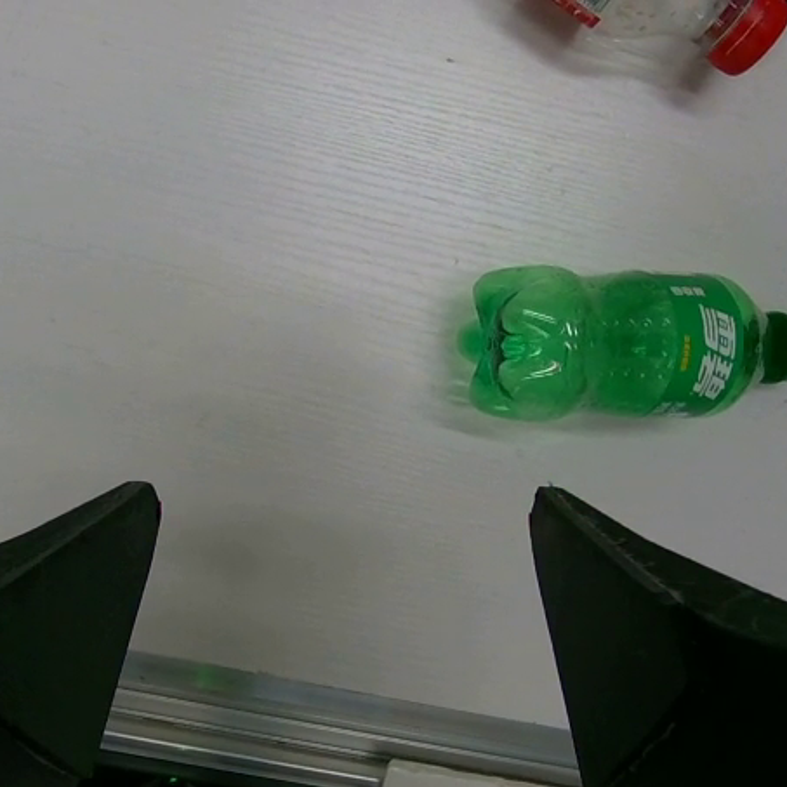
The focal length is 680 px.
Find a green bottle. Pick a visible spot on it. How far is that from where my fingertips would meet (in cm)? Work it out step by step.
Where the fingertips would meet: at (341, 500), depth ~ 14.9 cm
Green bottle: at (562, 343), depth ~ 24.5 cm
Forward = object depth - fingertip depth = 24.5 - 14.9 = 9.6 cm
Right of the fingertips ~ 7.6 cm
Down from the fingertips ~ -4.6 cm
Straight-line distance = sqrt(forward**2 + right**2 + down**2) = sqrt(9.6**2 + 7.6**2 + (-4.6)**2) = 13.1 cm
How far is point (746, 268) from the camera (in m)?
0.31
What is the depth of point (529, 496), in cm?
32.2
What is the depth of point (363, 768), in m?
0.34
